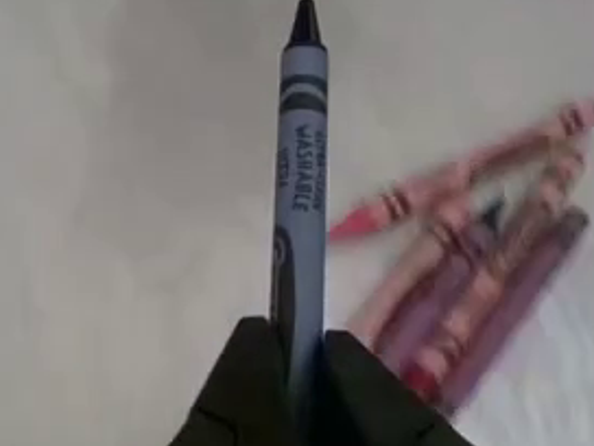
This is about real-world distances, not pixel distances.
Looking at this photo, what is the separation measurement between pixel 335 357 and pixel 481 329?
12.7 centimetres

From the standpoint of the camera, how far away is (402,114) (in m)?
0.239

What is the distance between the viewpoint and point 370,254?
0.221 metres

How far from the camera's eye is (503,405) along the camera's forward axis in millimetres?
207

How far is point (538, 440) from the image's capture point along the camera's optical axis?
0.203 metres

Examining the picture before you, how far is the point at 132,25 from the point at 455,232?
0.129 m

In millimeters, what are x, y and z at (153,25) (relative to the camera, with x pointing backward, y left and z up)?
(-243, 50, 68)

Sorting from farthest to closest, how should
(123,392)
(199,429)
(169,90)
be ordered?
(169,90) > (123,392) > (199,429)

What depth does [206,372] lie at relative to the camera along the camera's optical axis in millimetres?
193

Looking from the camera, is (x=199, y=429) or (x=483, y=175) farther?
(x=483, y=175)

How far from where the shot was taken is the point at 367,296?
217mm

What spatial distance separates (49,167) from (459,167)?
12.9 cm

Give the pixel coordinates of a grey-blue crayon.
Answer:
(295, 175)

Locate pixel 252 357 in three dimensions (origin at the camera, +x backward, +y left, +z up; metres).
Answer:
(-0.090, 0.006, -0.017)

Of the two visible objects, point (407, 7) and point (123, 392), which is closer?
point (123, 392)

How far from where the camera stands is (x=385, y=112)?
0.239m

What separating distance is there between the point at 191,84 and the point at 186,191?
40 mm

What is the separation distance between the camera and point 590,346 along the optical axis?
0.221 meters
